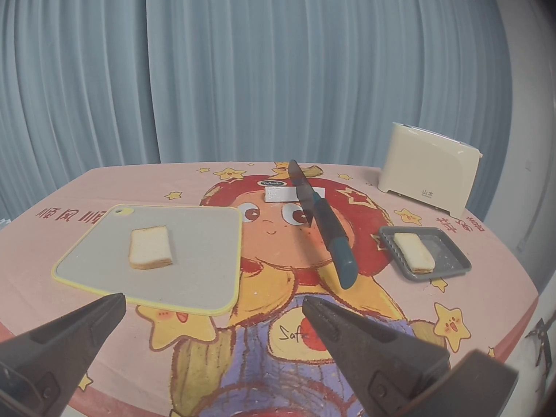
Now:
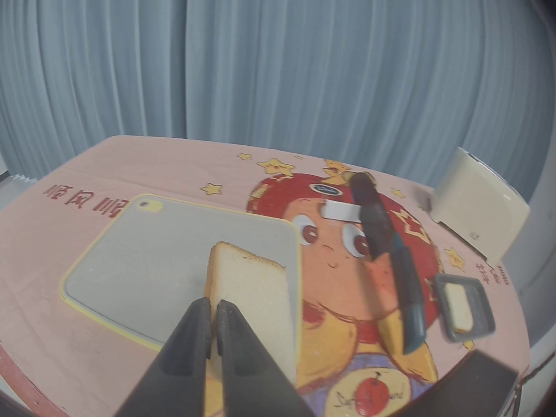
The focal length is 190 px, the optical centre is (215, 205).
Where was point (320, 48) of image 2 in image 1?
[267, 70]
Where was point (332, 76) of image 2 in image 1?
[282, 93]
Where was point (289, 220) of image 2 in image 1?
[235, 206]
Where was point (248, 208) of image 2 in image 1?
[201, 204]
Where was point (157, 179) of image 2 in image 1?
[130, 194]
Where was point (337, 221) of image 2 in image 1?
[278, 203]
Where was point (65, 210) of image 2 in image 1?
[55, 224]
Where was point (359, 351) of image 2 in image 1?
[299, 291]
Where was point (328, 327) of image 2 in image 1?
[266, 275]
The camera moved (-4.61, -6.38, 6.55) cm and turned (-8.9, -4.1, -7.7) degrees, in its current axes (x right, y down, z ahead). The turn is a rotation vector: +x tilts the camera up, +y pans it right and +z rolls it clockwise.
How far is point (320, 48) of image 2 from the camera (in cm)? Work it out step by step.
Match in image 1: (267, 70)
Lens distortion: too large to triangulate
Depth ≈ 60.0 cm
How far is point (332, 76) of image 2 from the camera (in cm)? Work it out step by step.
Match in image 1: (282, 93)
Lens distortion: too large to triangulate
Depth ≈ 65.5 cm
